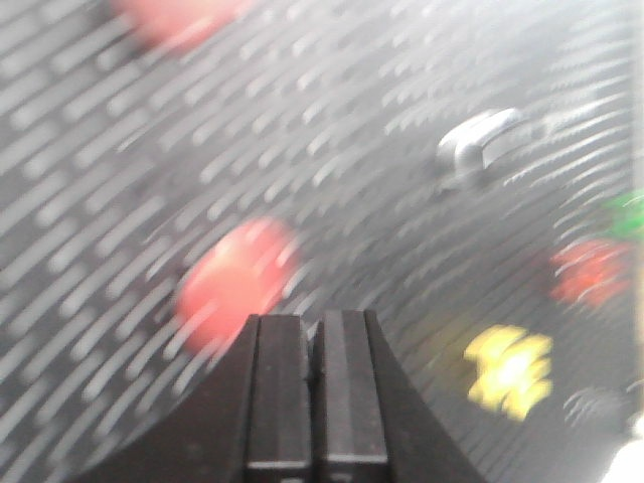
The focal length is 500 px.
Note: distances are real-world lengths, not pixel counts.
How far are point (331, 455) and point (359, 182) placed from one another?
205 millimetres

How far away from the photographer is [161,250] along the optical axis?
207 mm

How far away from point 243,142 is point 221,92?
24 mm

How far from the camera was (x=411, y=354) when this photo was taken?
31.3 cm

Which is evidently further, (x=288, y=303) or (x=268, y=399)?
(x=288, y=303)

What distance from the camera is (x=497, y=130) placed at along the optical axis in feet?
1.096

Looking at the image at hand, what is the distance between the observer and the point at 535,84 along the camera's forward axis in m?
0.362

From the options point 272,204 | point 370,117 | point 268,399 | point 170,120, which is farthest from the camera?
point 370,117

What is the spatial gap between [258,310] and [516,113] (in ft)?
0.787

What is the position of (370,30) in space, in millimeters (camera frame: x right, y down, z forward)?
(31, -98, 260)

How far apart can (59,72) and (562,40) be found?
1.144ft

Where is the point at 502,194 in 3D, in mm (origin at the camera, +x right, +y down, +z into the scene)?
(142, -17, 370)

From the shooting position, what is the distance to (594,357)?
1.798 feet

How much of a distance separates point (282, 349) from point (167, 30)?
14.6 cm

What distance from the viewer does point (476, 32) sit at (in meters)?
0.315

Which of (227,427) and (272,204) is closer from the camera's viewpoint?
(227,427)

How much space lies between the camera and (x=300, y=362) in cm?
9.4

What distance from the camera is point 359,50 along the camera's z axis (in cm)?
25.8

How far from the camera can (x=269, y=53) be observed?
8.92 inches

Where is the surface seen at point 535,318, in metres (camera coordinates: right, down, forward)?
(0.195, 0.088, 0.435)

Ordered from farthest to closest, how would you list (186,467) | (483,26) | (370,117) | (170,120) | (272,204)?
(483,26) > (370,117) > (272,204) > (170,120) > (186,467)

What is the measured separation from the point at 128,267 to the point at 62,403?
2.10 inches

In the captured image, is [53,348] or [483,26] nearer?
[53,348]
